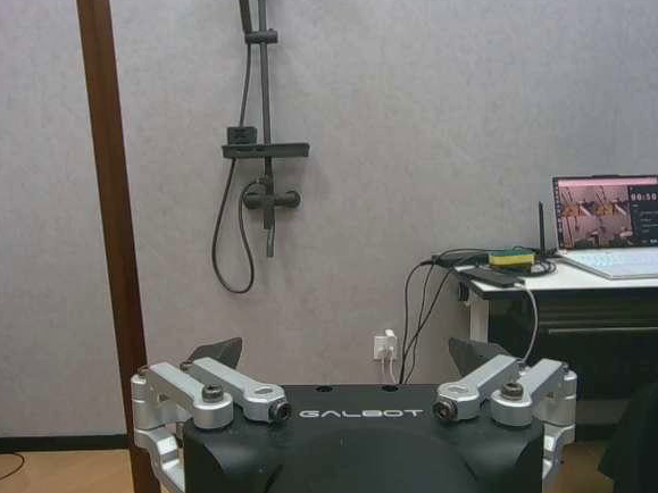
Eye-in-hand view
Q: Which one is more in the foreground, the spot at pixel (440, 195) or the post at (109, 216)?
A: The post at (109, 216).
Q: How far is the spot at pixel (398, 270) from where the picture was taken?
A: About 1.6 meters.
Q: So how far away from us is the spot at pixel (72, 457) in this picture?
A: About 1.7 meters.
Q: Let me know the depth of the spot at pixel (48, 66).
A: About 1.5 meters.
Q: If I drew a straight line from the spot at pixel (398, 270) to the post at (109, 216), how long would it be?
A: About 1.1 meters.
Q: Give me the depth of the spot at pixel (546, 39).
A: About 1.5 meters.
Q: Now find how far the spot at pixel (48, 66) is from the spot at pixel (50, 251).
A: About 0.6 meters.
